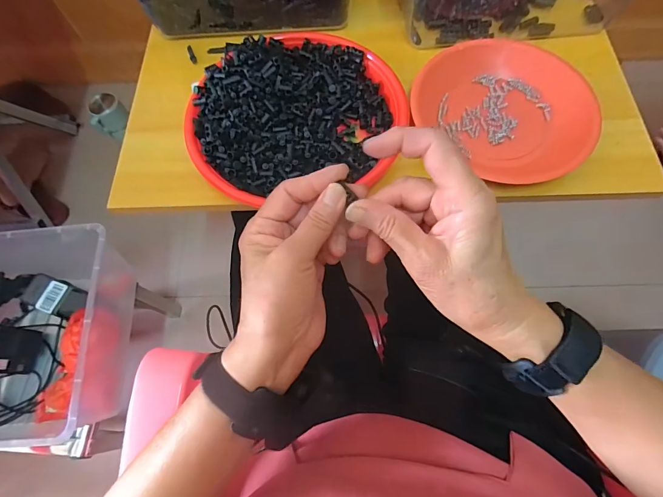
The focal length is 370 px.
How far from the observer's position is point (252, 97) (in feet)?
1.328

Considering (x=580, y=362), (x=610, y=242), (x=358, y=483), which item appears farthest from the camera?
(x=610, y=242)

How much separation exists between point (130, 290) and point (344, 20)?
1.848 feet

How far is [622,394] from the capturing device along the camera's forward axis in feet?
0.742

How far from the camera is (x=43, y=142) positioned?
3.498 ft

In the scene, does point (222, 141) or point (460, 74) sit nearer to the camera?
point (222, 141)

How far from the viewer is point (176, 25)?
1.561 ft

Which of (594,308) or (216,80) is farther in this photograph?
(594,308)

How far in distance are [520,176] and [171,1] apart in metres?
0.461

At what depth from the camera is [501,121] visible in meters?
0.416

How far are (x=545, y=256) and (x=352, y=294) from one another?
738mm

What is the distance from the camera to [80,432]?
57.9cm

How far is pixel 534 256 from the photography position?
1014 millimetres

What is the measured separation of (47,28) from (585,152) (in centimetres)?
132.1

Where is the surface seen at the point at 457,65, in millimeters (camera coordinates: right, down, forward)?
(150, -217, 438)

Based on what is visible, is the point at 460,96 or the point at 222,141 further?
the point at 460,96

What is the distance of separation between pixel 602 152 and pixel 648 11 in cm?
109.4

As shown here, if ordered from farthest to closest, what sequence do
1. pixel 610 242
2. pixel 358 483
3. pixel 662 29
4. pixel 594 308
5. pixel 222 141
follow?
1. pixel 662 29
2. pixel 610 242
3. pixel 594 308
4. pixel 222 141
5. pixel 358 483

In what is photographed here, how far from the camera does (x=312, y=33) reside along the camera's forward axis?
46.9 cm

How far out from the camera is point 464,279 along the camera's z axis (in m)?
0.209

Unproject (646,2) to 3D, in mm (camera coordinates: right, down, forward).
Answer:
(909, -709, 1061)

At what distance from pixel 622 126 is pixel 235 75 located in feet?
1.455

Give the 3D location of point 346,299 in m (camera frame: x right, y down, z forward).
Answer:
(0.021, 0.072, 0.515)
